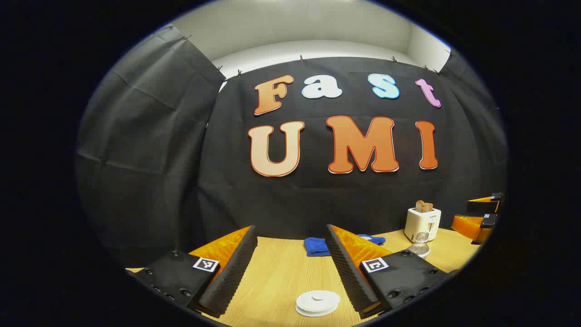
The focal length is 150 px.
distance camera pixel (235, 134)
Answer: I'd estimate 0.798m.
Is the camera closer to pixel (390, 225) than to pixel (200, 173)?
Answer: Yep
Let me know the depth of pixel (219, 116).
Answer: Roughly 0.813m.
